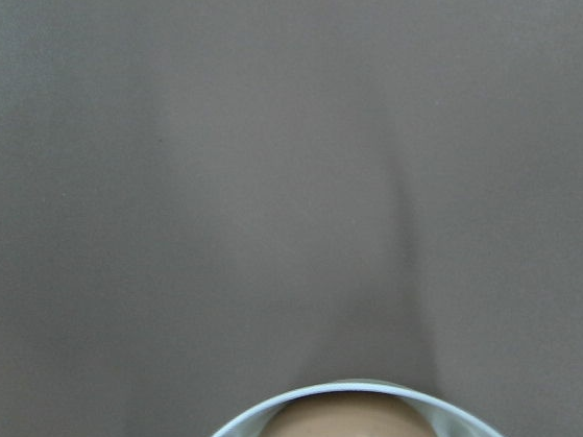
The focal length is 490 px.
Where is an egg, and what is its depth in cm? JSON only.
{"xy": [337, 420], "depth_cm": 15.4}
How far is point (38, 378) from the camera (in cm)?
19.1
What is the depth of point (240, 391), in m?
0.183
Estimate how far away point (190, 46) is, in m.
0.194
